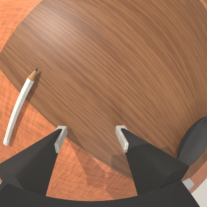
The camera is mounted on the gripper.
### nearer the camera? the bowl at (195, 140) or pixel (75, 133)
Pixel (75, 133)

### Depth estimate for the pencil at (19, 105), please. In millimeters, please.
86 millimeters

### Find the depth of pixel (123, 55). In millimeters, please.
94 millimeters

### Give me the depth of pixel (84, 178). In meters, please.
0.128 meters

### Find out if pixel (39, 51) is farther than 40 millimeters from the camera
Yes

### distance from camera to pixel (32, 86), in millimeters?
91 millimeters

